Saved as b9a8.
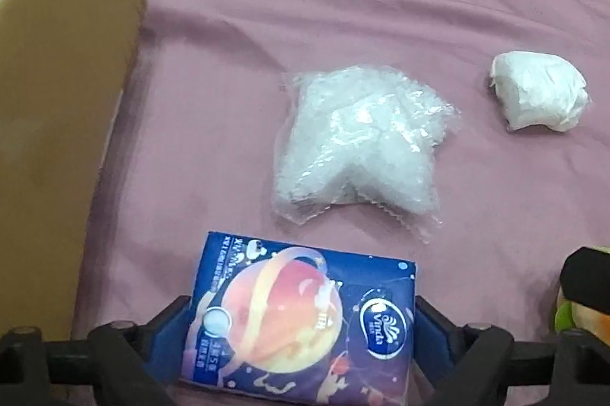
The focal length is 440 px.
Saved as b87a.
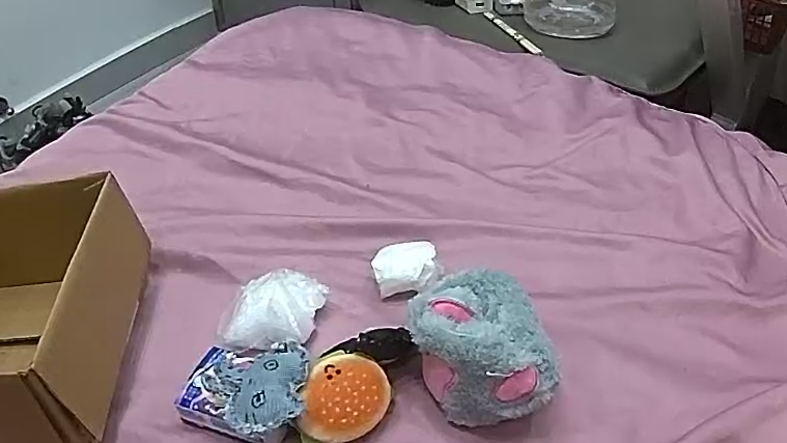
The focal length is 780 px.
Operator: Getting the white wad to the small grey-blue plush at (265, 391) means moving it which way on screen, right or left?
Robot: left
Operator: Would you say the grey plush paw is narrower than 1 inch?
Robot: no
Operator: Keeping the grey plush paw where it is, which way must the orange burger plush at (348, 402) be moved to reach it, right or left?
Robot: right
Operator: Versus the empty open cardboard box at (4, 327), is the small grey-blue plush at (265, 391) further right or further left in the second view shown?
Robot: right
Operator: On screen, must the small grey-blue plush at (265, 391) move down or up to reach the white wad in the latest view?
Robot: up
